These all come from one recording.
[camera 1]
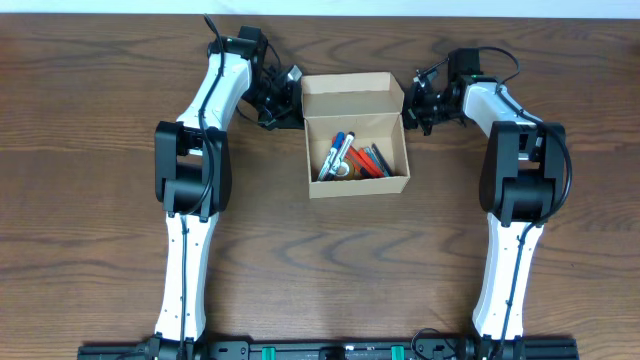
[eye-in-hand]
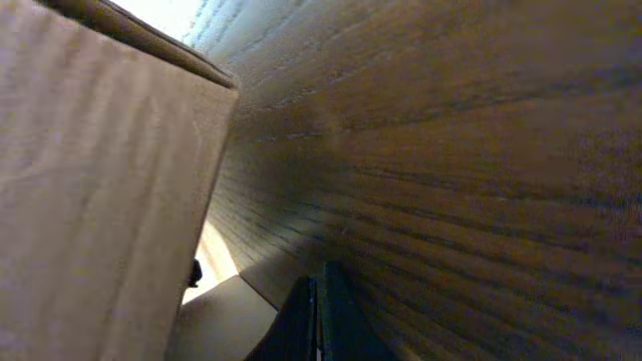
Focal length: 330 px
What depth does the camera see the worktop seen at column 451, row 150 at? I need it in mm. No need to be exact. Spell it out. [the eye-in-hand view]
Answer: Forty-five millimetres.
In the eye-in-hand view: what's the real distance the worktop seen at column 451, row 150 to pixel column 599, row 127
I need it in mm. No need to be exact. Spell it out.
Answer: Seventeen millimetres.
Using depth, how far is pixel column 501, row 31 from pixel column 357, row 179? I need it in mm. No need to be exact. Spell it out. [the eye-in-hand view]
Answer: Thirty-eight millimetres.
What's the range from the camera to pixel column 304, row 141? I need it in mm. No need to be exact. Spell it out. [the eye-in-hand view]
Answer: Eighty millimetres.
